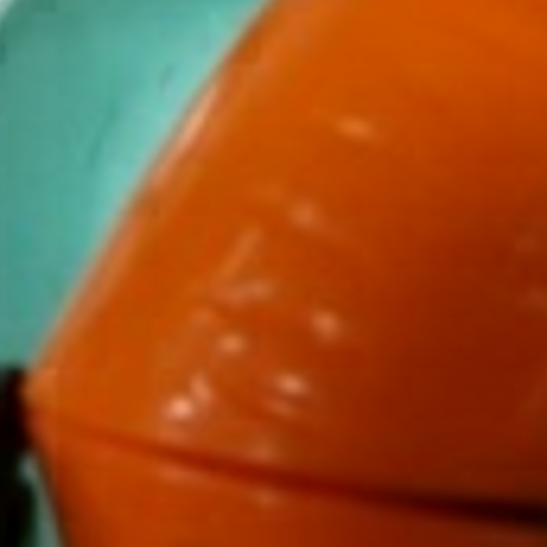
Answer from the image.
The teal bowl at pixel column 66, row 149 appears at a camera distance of 16.2cm.
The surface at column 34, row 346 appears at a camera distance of 15.8cm.
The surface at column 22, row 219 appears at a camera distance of 15.6cm.
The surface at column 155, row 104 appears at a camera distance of 17.3cm.
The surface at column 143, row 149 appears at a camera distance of 17.5cm.
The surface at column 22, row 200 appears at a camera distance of 15.5cm.
